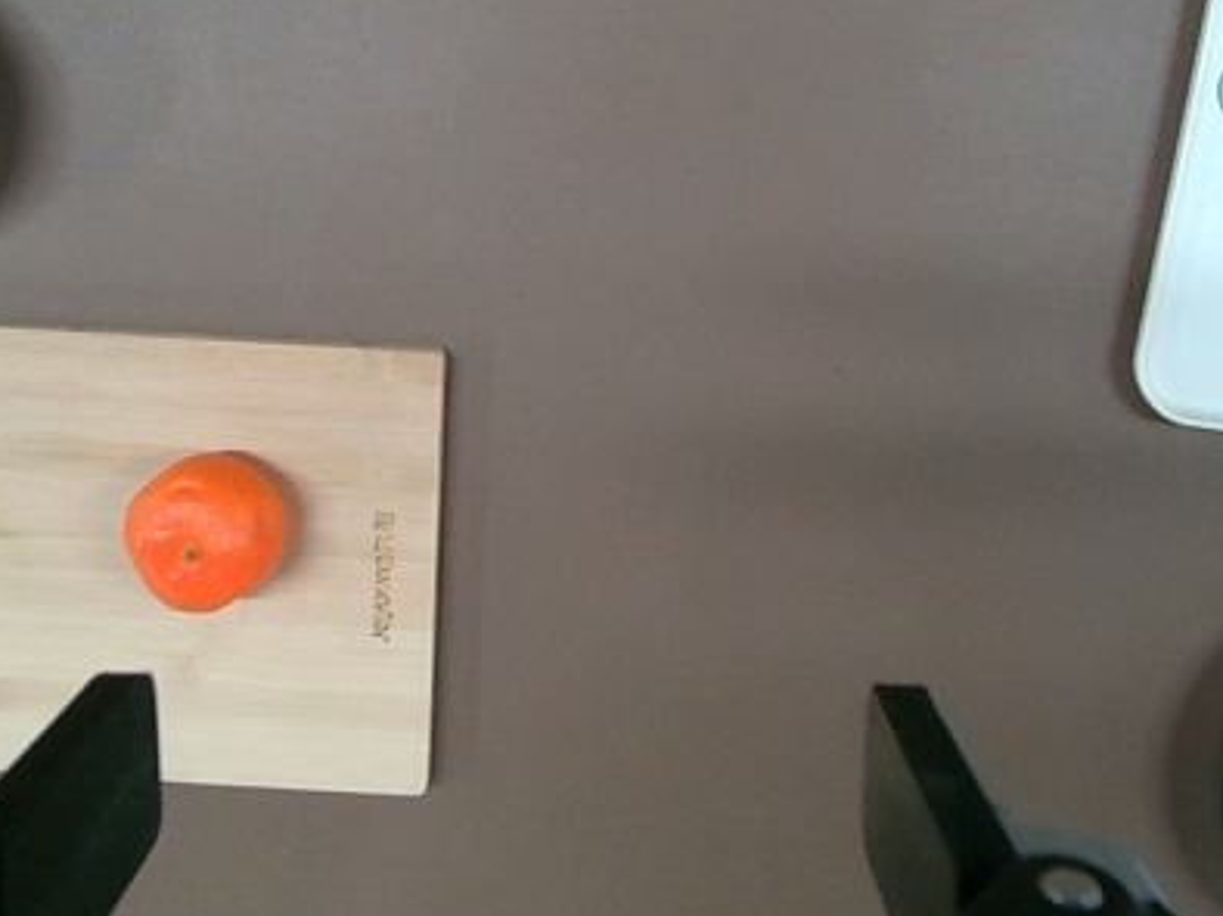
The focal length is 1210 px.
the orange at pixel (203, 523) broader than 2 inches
yes
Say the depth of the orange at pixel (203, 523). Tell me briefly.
The depth at the orange at pixel (203, 523) is 22.0 inches.
